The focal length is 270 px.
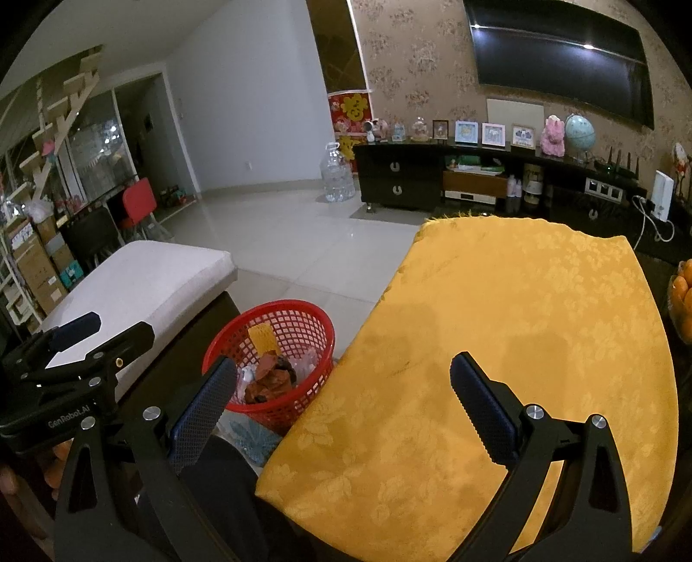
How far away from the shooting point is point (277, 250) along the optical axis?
4.831 feet

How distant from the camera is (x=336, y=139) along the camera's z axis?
1.828 m

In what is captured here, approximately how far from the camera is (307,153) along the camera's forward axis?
2090mm

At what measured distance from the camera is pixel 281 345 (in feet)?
1.540

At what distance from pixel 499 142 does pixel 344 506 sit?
1.446 meters

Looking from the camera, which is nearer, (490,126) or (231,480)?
(231,480)

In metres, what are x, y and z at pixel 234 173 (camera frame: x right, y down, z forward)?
(-1.252, -1.271, 2.686)

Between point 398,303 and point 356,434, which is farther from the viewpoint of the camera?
point 398,303

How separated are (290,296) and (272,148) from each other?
1797 mm

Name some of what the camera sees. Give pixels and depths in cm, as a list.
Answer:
- counter [519,324]: 31.7 cm

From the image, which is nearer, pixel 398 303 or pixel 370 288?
pixel 398 303

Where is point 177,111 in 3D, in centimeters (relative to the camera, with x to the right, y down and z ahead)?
(-220.6, -228.5, 244.9)

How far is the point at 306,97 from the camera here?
5.659ft

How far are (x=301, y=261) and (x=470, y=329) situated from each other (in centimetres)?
107.7

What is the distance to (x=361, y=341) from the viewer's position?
0.354 m

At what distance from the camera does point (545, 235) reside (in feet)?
1.564

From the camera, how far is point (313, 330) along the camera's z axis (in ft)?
1.409

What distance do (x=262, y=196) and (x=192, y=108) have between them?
64.44 inches
